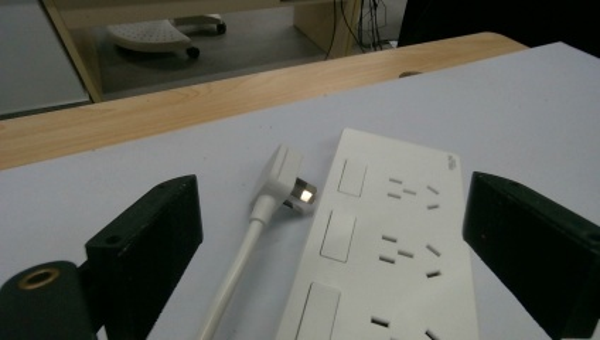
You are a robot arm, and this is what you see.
Input: Which of the surface at (129,200) or the surface at (128,326) is the shorter distance from the camera?
Output: It looks like the surface at (128,326) is nearer.
Input: Which of the surface at (340,313) or the surface at (312,31) is the shorter distance from the camera?
Output: It looks like the surface at (340,313) is nearer.
Input: Which of the surface at (21,146) or the surface at (372,81) is the shorter distance from the camera?
Output: It looks like the surface at (21,146) is nearer.
Input: Compute the norm of the vector from the surface at (340,313) to the surface at (573,89). No need to be exact.
Output: About 39 centimeters, straight-line.
Input: How far away does the surface at (573,89) sit from the point where this was shot? No need to be exact.
Output: The surface at (573,89) sits about 34 centimeters away.
